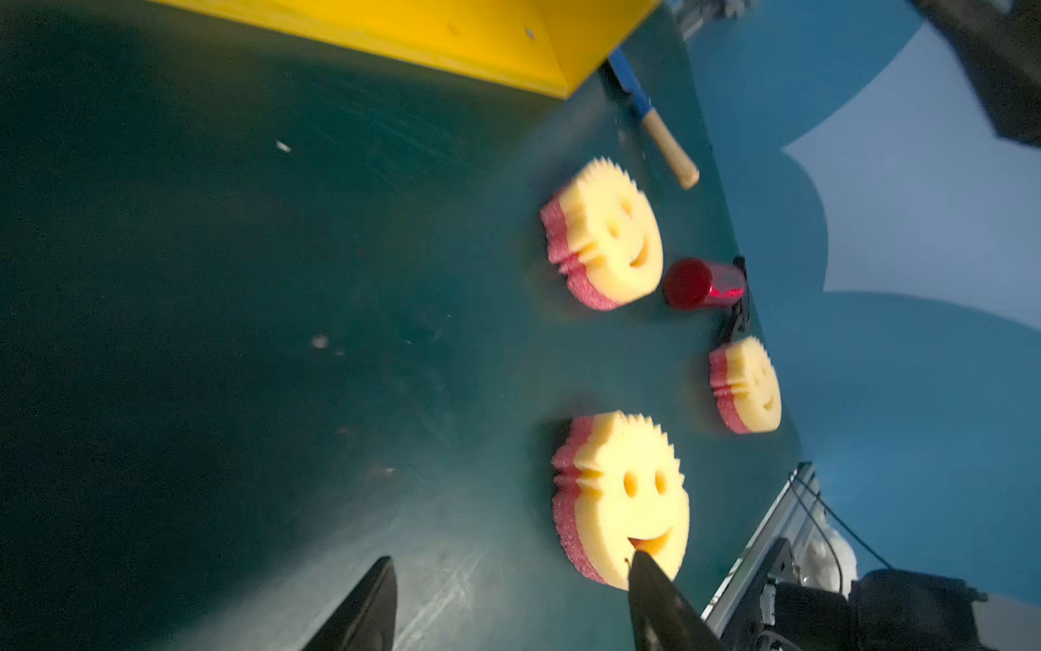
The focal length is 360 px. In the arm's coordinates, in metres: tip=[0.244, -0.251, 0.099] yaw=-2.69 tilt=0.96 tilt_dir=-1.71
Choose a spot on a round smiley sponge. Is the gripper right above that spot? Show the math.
Round smiley sponge: pixel (619, 503)
Where the gripper would land: (379, 533)
Gap right in the picture ≈ 0.126 m
Gap up in the picture ≈ 0.008 m
Picture right, in the arm's axes = (cos(yaw), sin(yaw)) = (cos(-2.69), sin(-2.69)) = (-0.900, -0.436)
Picture up, in the arm's axes = (-sin(yaw), cos(yaw)) = (0.436, -0.900)
Move = gap right × picture right + gap up × picture up = 0.126 × (-0.900, -0.436) + 0.008 × (0.436, -0.900) = (-0.110, -0.062) m
Target = tip + move = (0.244, -0.251) + (-0.110, -0.062) = (0.134, -0.313) m
Length of the move = √((-0.110)² + (-0.062)²) = 0.126 m
Lined up (within 0.02 m)? 0.126 ≥ 0.02, so no
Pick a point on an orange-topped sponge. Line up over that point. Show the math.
Orange-topped sponge: pixel (598, 218)
Where the gripper would land: (379, 533)
Gap right in the picture ≈ 0.118 m
Gap up in the picture ≈ 0.181 m
Picture right, in the arm's axes = (cos(yaw), sin(yaw)) = (cos(-2.69), sin(-2.69)) = (-0.900, -0.436)
Picture up, in the arm's axes = (-sin(yaw), cos(yaw)) = (0.436, -0.900)
Move = gap right × picture right + gap up × picture up = 0.118 × (-0.900, -0.436) + 0.181 × (0.436, -0.900) = (-0.027, -0.214) m
Target = tip + move = (0.244, -0.251) + (-0.027, -0.214) = (0.217, -0.465) m
Length of the move = √((-0.027)² + (-0.214)²) = 0.216 m
Lined up already (within 0.02 m)? 0.216 ≥ 0.02, so no
